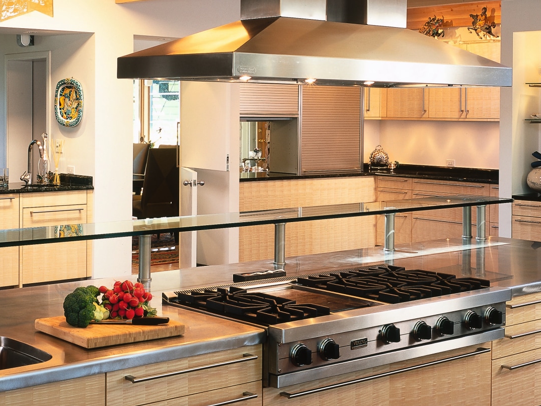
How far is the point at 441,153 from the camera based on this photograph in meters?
10.2

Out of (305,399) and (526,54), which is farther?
(526,54)

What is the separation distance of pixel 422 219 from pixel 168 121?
10.8ft

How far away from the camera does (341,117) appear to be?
32.4ft

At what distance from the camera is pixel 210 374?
2927 mm

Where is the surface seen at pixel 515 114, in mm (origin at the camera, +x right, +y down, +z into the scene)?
(2076, -753, 7813)

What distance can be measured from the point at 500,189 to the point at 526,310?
4.12 m

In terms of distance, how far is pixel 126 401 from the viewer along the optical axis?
2.73 metres

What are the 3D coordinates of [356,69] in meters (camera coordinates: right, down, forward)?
(0.31, -0.48, 3.31)

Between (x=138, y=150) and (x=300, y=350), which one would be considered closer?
(x=300, y=350)

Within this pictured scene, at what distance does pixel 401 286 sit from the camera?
3684mm

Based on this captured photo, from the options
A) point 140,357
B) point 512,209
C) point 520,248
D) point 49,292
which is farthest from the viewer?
point 512,209

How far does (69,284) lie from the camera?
3837 mm

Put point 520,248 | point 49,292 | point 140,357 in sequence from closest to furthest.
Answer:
point 140,357 < point 49,292 < point 520,248

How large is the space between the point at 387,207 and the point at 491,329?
768mm

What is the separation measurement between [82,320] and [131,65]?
110cm

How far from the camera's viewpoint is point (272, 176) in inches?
366

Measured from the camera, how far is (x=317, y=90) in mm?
9764

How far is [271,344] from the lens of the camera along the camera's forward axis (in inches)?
120

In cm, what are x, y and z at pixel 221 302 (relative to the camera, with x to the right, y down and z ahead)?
(-18, 37, 338)

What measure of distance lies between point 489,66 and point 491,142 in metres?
6.09

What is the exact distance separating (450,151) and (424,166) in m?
0.35

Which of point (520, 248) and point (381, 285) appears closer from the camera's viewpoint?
point (381, 285)
